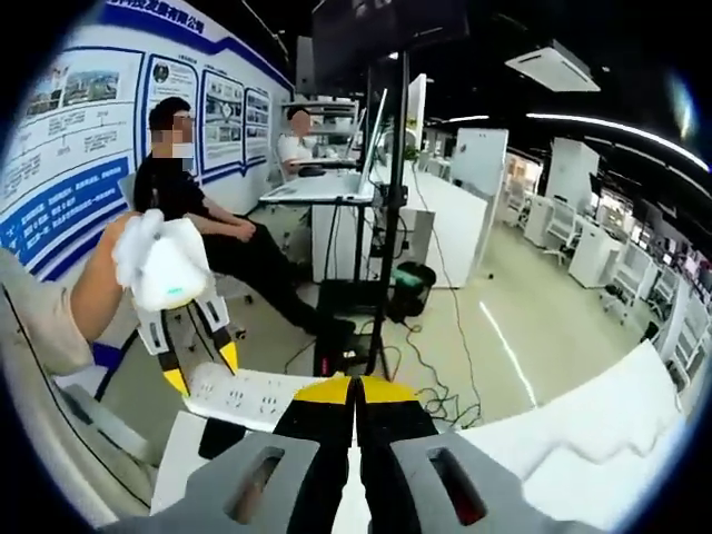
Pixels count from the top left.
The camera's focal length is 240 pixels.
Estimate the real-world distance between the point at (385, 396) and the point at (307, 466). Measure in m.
0.05 m
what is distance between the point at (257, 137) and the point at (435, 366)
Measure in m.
3.65 m
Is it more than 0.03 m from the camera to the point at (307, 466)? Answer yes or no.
yes
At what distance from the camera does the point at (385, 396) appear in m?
0.08 m
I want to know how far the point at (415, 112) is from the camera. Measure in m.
2.33 m
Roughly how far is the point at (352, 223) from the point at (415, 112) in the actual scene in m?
1.98 m
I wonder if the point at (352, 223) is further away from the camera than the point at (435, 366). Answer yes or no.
yes
